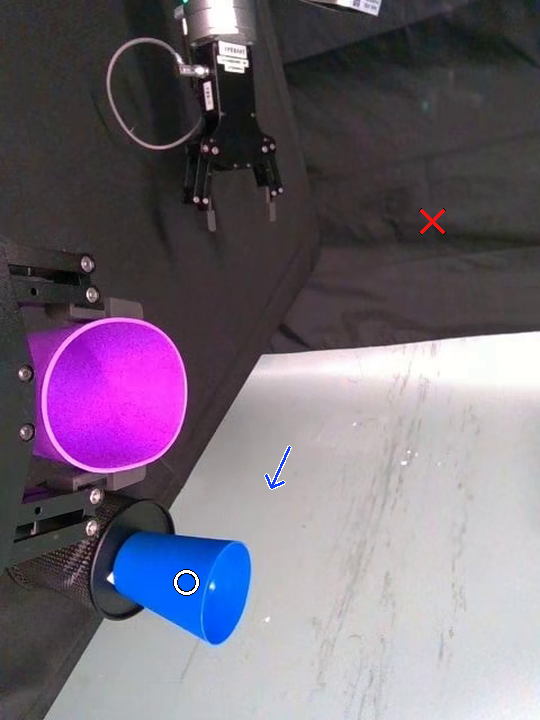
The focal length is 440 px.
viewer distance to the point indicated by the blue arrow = 83.8 cm
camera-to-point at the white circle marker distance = 27.3 cm
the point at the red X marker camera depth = 81.5 cm
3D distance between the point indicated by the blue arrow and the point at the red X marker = 58.1 cm
